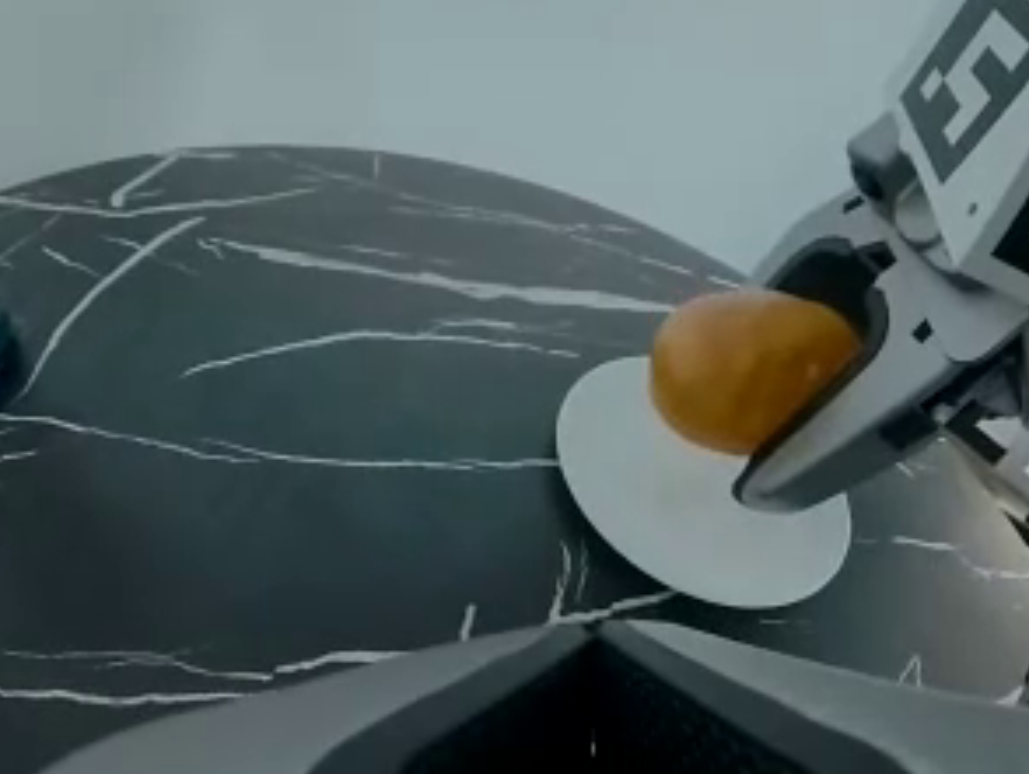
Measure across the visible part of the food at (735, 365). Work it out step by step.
True span ≈ 7.0 cm
Opposite edges: (672, 426), (807, 299)
Span in the image = √((807 - 672)² + (426 - 299)²) = 185 px
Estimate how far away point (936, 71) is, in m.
0.135
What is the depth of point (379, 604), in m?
0.163
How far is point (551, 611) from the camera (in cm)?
18.0
